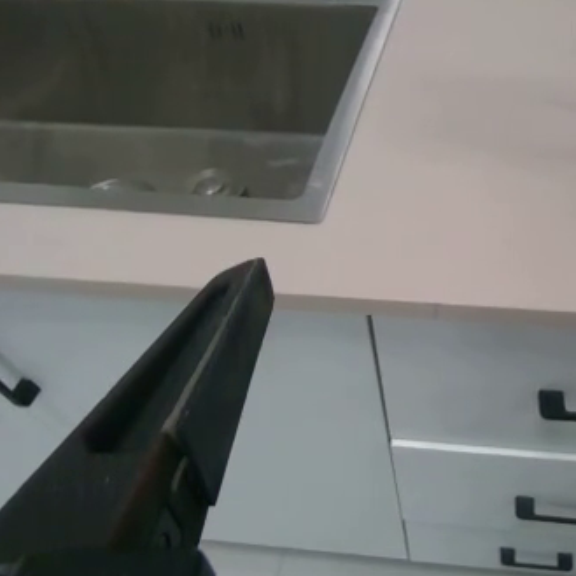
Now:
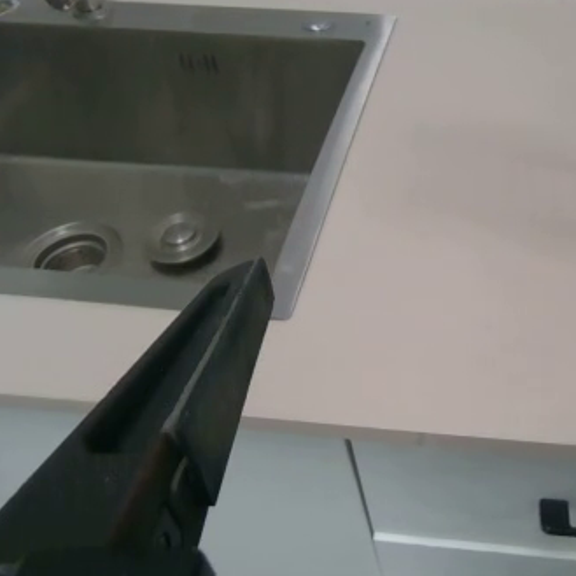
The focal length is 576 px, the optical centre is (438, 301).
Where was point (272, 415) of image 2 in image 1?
[302, 292]
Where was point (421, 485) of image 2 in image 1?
[435, 374]
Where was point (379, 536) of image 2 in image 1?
[396, 442]
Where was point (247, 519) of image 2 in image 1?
[279, 427]
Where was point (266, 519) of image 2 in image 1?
[296, 426]
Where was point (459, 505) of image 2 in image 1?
[468, 398]
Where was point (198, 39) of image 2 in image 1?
[225, 8]
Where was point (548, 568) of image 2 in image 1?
[549, 473]
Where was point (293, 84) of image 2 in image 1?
[310, 49]
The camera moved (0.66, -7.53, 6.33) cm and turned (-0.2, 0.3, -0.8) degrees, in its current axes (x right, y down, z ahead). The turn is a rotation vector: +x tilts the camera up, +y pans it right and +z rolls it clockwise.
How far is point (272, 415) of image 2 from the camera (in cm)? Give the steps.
In image 1: (302, 292)
Lens distortion: small
With the camera's turn undone = (302, 292) rotated by (0.2, -0.3, 0.8) degrees = (299, 288)
Disparity in y = 288 − 415 = -127 px
Pixels from centre = 288 − 301 = -13 px
Depth = (focal length × move down − pixels from centre × move ahead) / disparity = (576 × (-7.53) − (-13) × 6.33) / (-127) = (-4337.28 − (-82.29)) / (-127) = -4254.99 / (-127) = 33.5 cm
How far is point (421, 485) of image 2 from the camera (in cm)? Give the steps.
In image 1: (435, 374)
Lens distortion: small
With the camera's turn undone = (435, 374) rotated by (0.2, -0.3, 0.8) degrees = (431, 372)
Disparity in y = 372 − 485 = -113 px
Pixels from centre = 372 − 301 = 71 px
Depth = (focal length × move down − pixels from centre × move ahead) / disparity = (576 × (-7.53) − 71 × 6.33) / (-113) = (-4337.28 − 449.43) / (-113) = -4786.71 / (-113) = 42.4 cm
